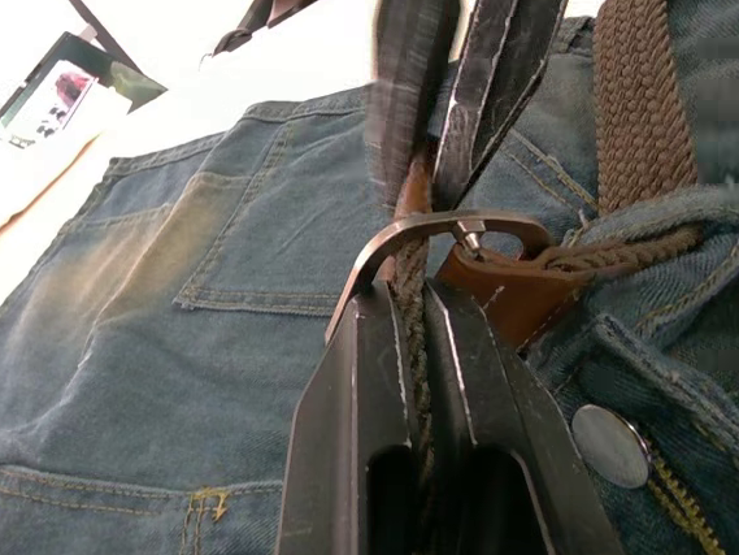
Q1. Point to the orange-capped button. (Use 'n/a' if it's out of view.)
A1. n/a

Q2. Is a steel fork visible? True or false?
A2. False

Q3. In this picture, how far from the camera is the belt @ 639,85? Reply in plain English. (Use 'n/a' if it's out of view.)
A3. It's 6.3 inches away.

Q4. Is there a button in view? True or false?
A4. True

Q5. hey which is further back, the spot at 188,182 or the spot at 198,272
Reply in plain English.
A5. My answer is the spot at 188,182.

